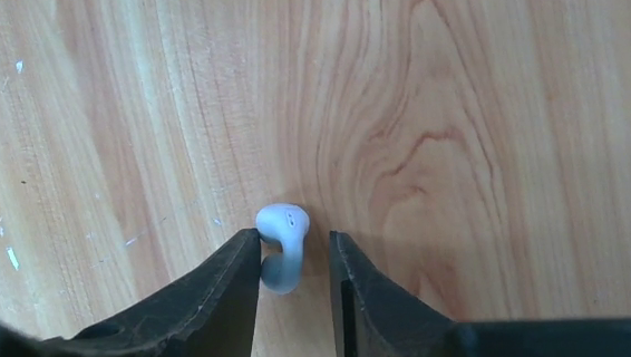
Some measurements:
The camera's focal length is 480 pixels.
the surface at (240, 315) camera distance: 4.2 in
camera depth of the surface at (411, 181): 5.7 in
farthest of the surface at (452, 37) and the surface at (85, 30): the surface at (85, 30)
